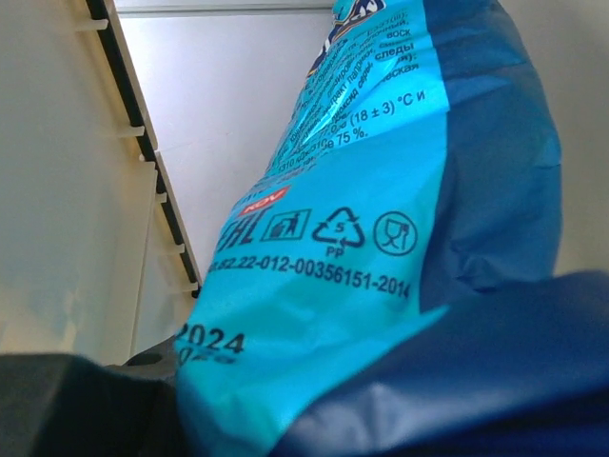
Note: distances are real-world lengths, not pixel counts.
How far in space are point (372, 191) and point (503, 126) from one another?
34 mm

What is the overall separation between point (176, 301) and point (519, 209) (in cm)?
39.6

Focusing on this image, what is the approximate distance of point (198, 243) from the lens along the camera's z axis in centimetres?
53.5

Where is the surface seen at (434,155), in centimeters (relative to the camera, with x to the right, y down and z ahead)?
(2.6, -1.4, 8.2)

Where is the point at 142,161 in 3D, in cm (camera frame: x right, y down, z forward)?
(-13.3, -5.5, 33.6)

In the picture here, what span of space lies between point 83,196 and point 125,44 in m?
0.12

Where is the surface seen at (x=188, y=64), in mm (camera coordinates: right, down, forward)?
(-152, -216, 540)

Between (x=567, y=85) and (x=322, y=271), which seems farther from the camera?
(x=567, y=85)

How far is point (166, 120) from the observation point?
0.54 m

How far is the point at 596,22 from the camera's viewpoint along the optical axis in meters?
0.12

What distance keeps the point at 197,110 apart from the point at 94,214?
33.8 cm

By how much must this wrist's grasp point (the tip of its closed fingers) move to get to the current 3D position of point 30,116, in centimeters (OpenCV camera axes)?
(-11.9, -6.9, 3.1)

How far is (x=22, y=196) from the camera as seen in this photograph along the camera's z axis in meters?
0.17

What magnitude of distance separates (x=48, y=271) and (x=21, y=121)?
0.07 m

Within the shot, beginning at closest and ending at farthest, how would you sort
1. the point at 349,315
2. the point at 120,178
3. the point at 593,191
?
the point at 349,315 < the point at 593,191 < the point at 120,178

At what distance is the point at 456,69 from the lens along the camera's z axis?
0.09 metres

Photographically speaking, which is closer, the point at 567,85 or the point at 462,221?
the point at 462,221

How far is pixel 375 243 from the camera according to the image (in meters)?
0.07

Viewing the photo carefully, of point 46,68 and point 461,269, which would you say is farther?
point 46,68

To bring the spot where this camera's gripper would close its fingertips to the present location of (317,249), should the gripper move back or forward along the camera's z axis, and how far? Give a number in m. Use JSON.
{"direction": "back", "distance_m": 0.079}

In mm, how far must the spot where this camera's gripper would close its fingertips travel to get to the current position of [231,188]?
418

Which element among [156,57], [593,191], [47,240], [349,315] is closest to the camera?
[349,315]

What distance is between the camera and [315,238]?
0.233 feet

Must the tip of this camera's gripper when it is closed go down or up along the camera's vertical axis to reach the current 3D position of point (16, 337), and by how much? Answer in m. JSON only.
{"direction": "down", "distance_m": 0.019}

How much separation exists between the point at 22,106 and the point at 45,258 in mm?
66

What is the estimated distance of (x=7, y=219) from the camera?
0.505 feet

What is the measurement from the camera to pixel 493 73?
0.304ft
